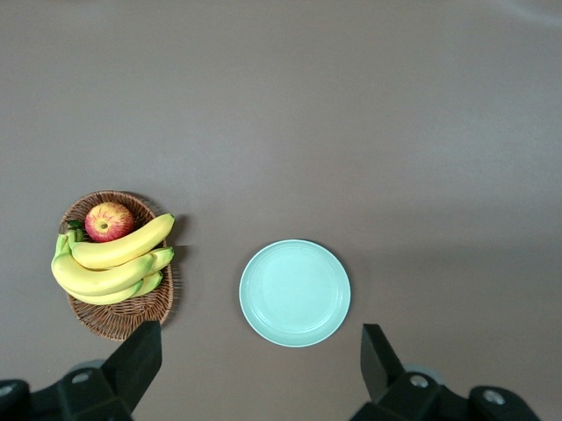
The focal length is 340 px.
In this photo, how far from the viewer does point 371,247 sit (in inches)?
24.26

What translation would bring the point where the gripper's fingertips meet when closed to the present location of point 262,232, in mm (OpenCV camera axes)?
(-28, -28, 461)

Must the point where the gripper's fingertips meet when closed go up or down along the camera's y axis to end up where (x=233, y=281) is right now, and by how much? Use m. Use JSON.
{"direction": "down", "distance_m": 0.065}

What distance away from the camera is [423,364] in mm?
631

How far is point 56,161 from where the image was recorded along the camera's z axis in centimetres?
63.2

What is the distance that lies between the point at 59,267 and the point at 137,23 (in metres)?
0.443

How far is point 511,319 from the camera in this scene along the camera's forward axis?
0.614 metres

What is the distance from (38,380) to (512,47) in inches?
42.59

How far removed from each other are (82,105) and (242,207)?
35.0 cm

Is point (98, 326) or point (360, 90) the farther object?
point (98, 326)

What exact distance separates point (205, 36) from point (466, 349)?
2.425 feet

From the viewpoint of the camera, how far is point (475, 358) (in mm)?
624

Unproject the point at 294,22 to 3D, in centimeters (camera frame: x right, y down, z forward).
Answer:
(1.9, -33.3, 58.6)

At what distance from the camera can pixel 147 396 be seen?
672mm

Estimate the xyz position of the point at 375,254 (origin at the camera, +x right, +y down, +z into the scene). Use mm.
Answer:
(166, 74, 617)

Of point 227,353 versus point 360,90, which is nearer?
point 360,90

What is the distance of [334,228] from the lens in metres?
0.617

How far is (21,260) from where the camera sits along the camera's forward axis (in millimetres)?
655

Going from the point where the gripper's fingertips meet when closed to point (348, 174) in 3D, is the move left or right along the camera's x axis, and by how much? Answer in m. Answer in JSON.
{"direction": "right", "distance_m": 0.125}

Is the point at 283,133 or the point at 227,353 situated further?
the point at 227,353

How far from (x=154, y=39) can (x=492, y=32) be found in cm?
58.3

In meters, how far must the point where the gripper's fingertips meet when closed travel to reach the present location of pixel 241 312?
0.499

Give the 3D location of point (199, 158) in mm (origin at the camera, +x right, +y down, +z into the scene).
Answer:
(-153, -102, 618)

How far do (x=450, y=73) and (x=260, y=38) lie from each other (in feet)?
1.099

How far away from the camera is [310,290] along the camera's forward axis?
2.046 feet
